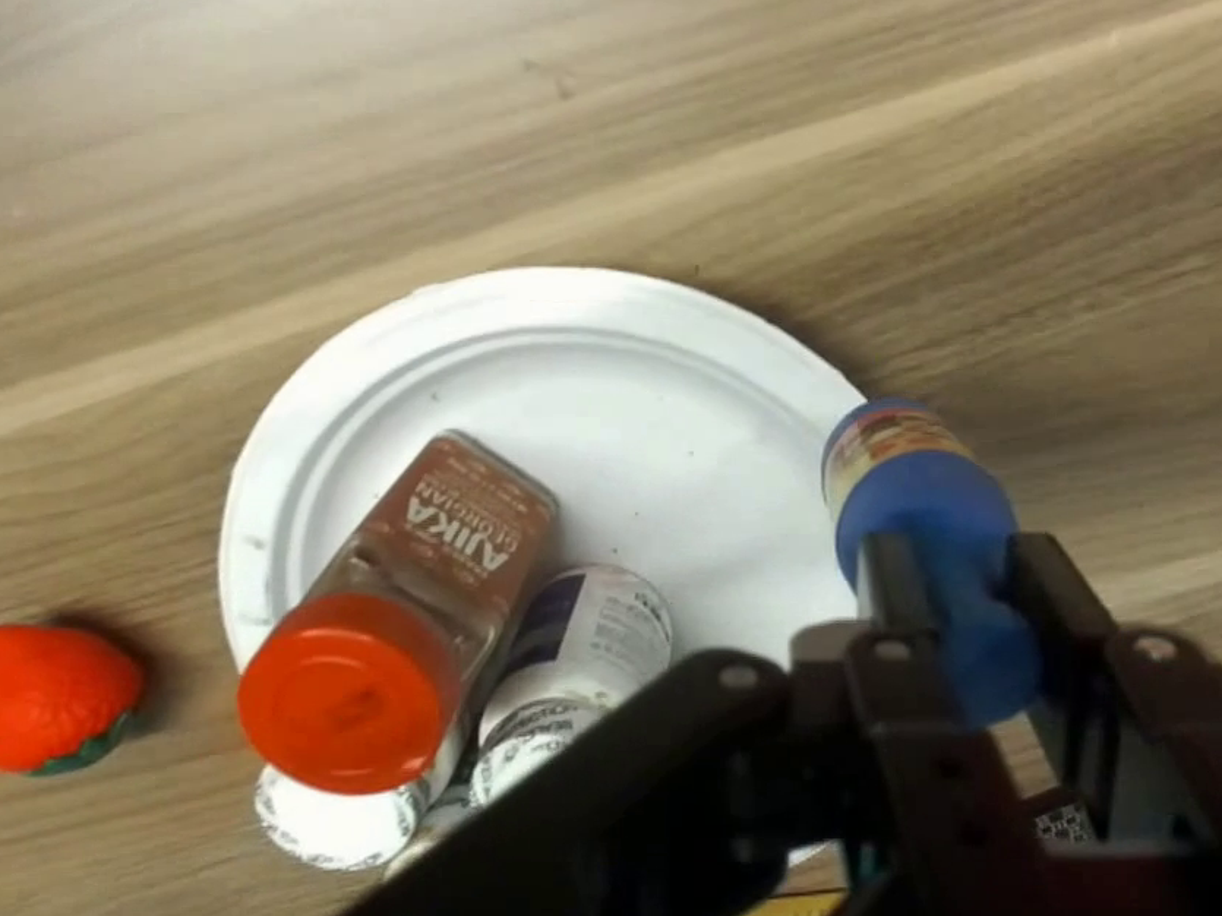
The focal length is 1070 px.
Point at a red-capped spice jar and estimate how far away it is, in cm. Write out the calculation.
Position in the image: (370, 666)
Edge pixels: (328, 567), (480, 681)
Span in the image = √((480 − 328)² + (681 − 567)²) = 190 px
Real span ≈ 4.3 cm
Depth = focal length × real span / span in the image = 1070 × 4.3 / 190 = 24.2 cm
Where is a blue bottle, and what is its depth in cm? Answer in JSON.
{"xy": [911, 486], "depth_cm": 18.4}
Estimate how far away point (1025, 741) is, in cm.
36.1
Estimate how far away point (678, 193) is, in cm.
29.3
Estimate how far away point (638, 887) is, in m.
0.100
